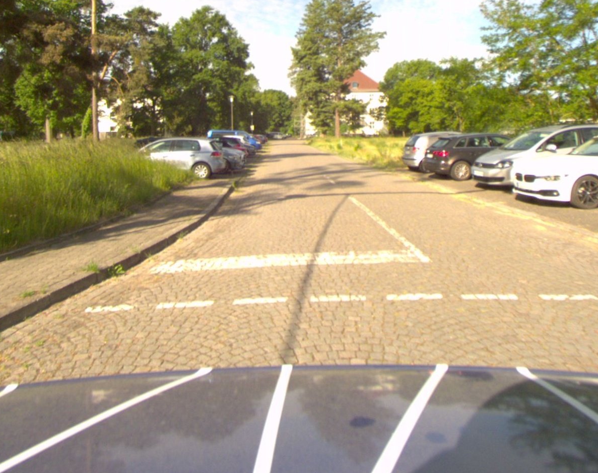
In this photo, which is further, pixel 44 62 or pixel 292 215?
pixel 44 62

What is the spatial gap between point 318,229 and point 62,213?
4.26 m

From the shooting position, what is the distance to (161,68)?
235ft

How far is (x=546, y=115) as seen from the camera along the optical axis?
19577 mm

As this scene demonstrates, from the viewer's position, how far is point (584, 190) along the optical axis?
346 inches

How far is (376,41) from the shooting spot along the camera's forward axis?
70775 millimetres

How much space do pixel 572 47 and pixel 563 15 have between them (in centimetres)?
154

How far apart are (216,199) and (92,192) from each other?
356 centimetres

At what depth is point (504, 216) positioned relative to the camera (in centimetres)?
979

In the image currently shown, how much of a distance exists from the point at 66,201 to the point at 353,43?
75095 millimetres

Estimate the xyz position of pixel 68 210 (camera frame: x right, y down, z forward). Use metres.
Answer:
(-3.77, -0.44, 7.45)

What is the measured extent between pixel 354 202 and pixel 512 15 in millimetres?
13646

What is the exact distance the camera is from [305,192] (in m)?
13.2

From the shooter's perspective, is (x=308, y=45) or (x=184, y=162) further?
(x=308, y=45)

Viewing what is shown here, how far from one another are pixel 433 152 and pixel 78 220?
10873mm

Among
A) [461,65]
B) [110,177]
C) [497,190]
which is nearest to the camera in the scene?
[110,177]

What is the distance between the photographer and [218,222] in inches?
363

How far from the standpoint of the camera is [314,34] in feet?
235

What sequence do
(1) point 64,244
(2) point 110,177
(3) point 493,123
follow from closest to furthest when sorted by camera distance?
1. (1) point 64,244
2. (2) point 110,177
3. (3) point 493,123

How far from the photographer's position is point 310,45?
241 feet

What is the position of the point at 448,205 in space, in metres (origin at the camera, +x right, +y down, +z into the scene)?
(3.43, -0.75, 10.79)

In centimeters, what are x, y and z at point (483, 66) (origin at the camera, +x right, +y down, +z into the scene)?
(780, -714, 1854)

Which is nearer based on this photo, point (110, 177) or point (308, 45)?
point (110, 177)
